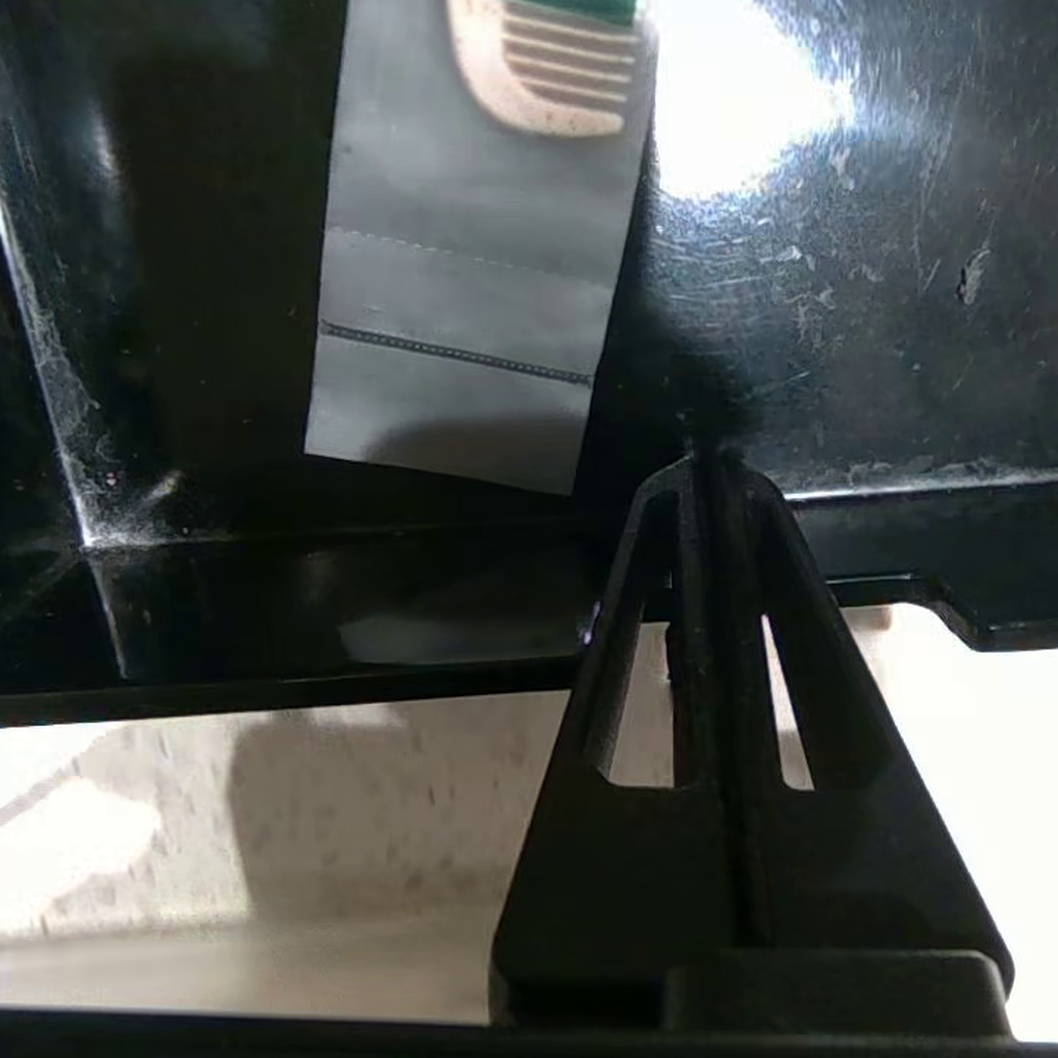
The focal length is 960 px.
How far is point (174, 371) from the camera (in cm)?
14.4
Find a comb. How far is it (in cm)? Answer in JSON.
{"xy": [551, 66], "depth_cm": 13.3}
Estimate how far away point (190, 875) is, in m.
0.167
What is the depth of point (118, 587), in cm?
14.4
